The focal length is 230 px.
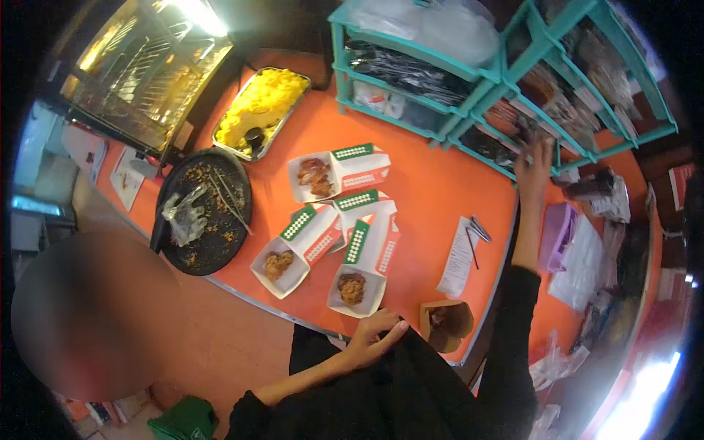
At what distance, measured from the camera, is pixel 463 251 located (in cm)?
56.7

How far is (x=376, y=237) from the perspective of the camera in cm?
50.8

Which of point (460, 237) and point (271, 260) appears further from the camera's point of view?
point (460, 237)

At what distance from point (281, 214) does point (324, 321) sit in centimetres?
33.7

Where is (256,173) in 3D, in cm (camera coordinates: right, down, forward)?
(-27.3, -14.9, 56.0)

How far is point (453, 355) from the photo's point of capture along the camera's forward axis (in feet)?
1.827

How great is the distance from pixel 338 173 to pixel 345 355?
397 mm

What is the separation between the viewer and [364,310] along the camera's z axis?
1.718ft

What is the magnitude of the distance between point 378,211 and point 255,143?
0.394 m

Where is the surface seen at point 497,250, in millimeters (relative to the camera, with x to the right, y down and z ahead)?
(415, 68, 569)

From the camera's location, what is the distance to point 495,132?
1.386 ft

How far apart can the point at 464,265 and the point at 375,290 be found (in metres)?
0.255

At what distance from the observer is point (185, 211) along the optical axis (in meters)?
0.455

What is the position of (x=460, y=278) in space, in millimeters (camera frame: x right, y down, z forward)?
(284, 137, 560)

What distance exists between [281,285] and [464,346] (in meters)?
0.562

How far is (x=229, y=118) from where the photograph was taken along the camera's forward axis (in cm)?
51.9

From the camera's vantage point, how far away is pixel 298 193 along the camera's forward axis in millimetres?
552

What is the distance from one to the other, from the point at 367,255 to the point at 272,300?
0.325 metres

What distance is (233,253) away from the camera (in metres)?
0.502
